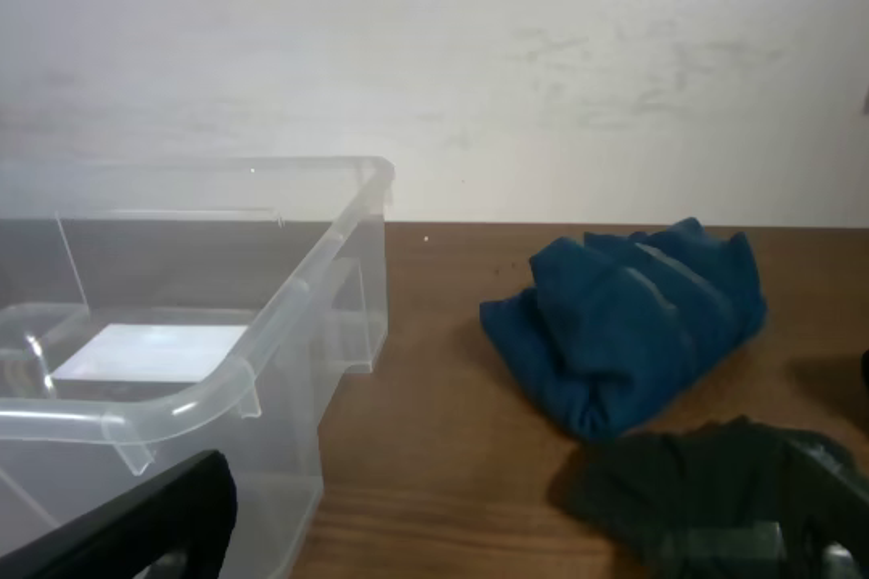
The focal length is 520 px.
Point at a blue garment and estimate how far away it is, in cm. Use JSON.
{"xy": [641, 306], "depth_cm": 30.4}
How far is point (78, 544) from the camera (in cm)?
6.3
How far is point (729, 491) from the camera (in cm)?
25.1
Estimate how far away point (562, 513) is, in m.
0.278
